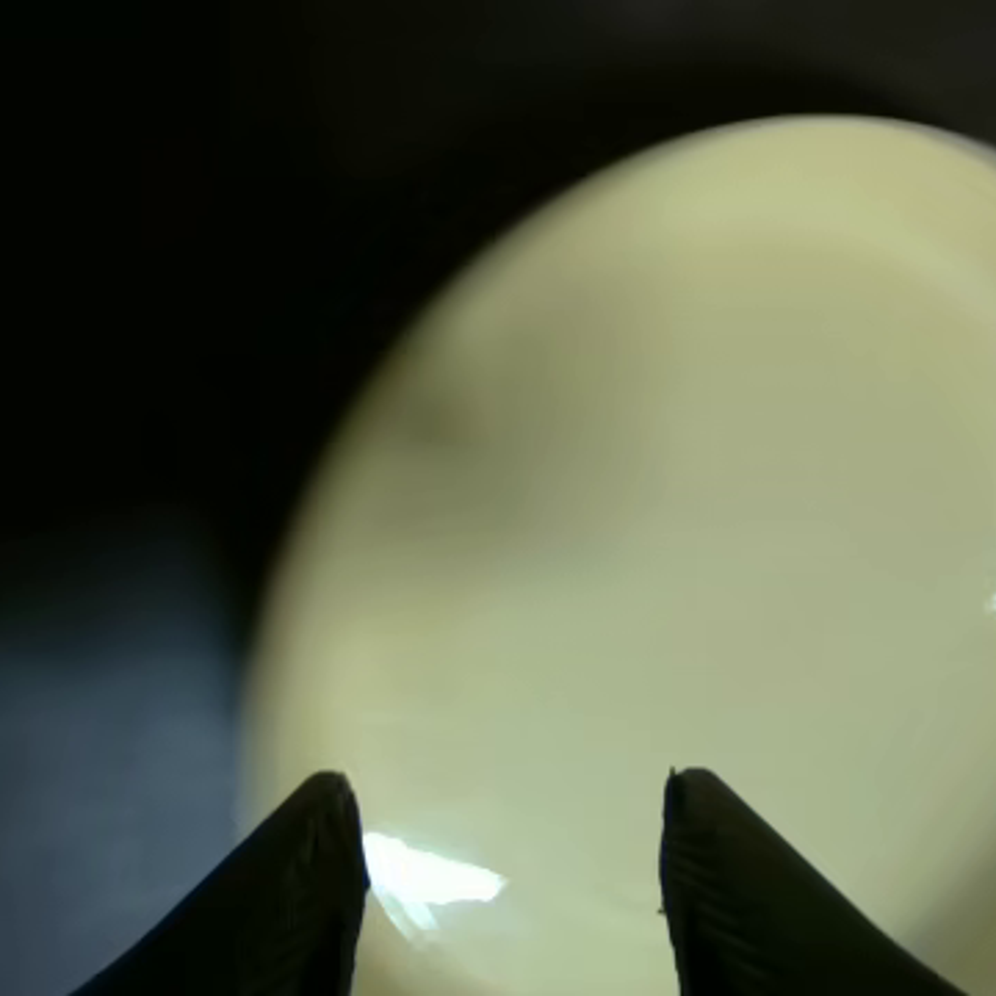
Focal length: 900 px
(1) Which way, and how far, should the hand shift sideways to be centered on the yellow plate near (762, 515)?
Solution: right: 0.047 m
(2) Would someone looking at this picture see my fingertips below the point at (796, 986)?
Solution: no
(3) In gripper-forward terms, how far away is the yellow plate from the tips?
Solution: 0.071 m
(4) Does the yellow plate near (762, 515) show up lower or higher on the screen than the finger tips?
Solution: higher
